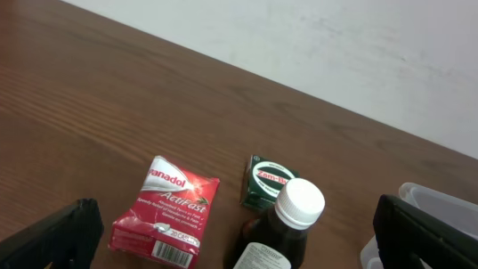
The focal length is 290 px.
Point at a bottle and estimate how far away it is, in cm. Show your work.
Location: (273, 236)
Opposite edges: (256, 219), (305, 245)
Size in pixels = sqrt((305 - 256)^2 + (245 - 219)^2) = 55 px
Real size ≈ 3.9 cm
Distance from the camera = focal length * real size / size in pixels = 290 * 3.9 / 55 = 20.6 cm
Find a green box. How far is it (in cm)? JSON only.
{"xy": [267, 175], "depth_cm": 33.3}
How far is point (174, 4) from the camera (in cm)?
59.5
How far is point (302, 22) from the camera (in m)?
0.567
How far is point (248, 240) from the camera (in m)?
0.222
